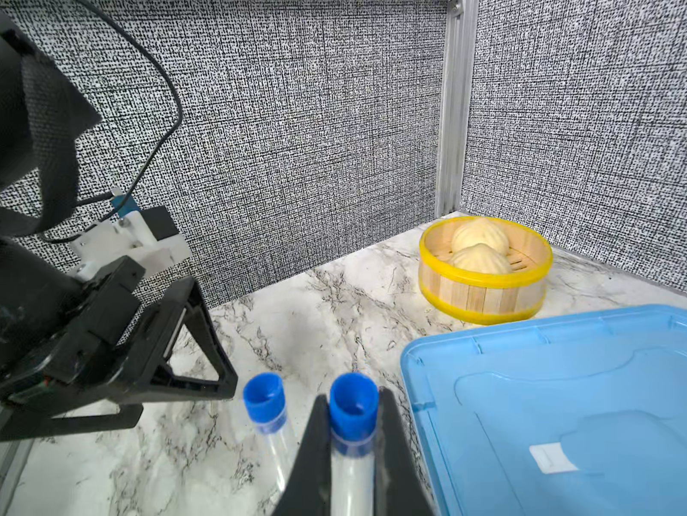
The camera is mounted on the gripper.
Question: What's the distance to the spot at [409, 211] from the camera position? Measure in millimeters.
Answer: Approximately 664 mm.

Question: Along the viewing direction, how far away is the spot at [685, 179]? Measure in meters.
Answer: It's 0.364 m away.

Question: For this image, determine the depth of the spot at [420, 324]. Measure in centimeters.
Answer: Depth: 36.6 cm.

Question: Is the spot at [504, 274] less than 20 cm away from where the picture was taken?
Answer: No

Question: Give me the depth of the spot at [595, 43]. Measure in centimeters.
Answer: Depth: 39.2 cm.

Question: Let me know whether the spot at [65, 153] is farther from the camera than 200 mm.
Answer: No

